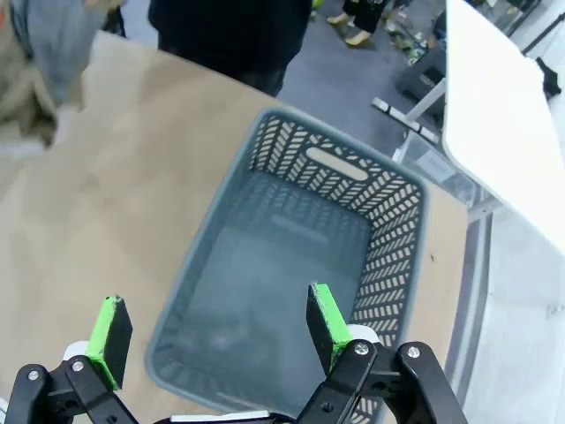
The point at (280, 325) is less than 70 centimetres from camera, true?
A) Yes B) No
A)
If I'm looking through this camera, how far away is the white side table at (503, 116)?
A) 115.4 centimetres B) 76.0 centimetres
B)
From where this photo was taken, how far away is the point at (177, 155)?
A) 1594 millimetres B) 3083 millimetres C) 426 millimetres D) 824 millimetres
C)
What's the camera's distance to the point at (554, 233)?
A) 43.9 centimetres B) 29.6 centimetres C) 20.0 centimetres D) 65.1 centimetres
D)
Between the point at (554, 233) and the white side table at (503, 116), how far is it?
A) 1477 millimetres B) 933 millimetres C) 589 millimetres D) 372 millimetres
D)
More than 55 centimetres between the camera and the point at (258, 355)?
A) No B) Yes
A)
